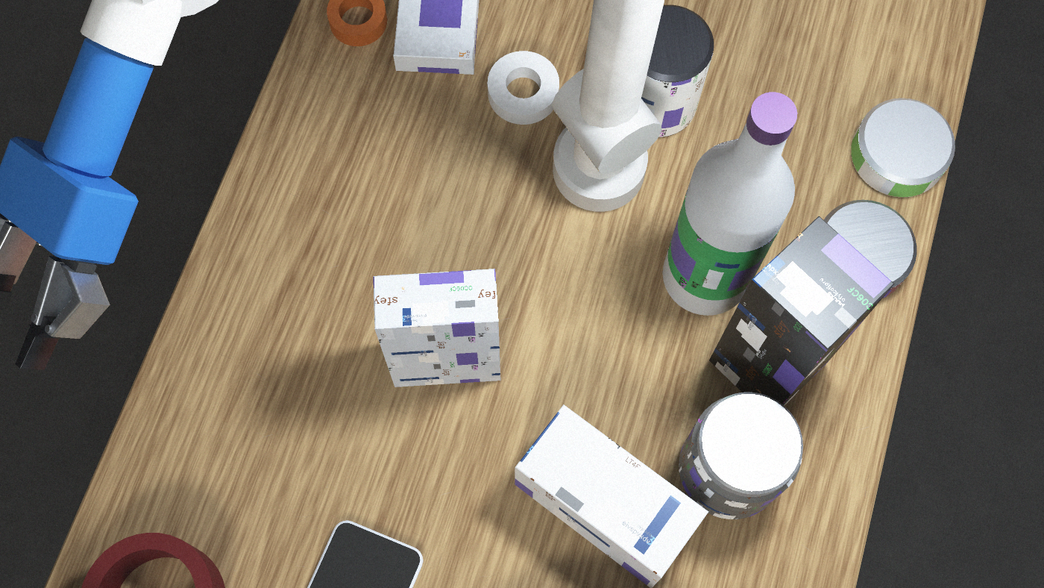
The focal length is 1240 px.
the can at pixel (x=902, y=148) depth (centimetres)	108.8
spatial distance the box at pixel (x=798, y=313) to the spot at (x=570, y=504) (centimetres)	22.9
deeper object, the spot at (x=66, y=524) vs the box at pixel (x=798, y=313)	spot at (x=66, y=524)
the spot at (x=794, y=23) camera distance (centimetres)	116.9
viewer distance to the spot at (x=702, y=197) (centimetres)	89.7
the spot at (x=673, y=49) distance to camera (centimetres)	103.4
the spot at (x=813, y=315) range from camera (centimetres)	85.9
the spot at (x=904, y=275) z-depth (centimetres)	105.0
